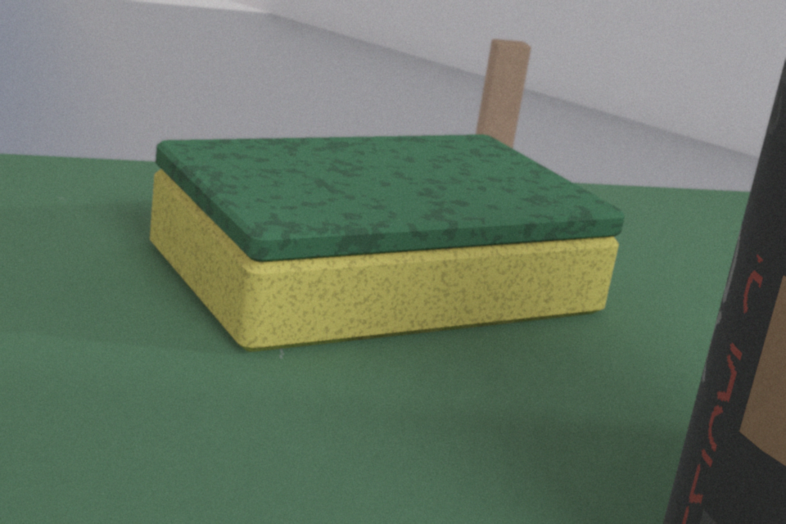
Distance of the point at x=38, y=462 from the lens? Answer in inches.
7.7 inches.

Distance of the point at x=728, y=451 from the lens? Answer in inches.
6.4 inches.

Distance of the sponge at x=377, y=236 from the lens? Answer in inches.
9.6 inches.

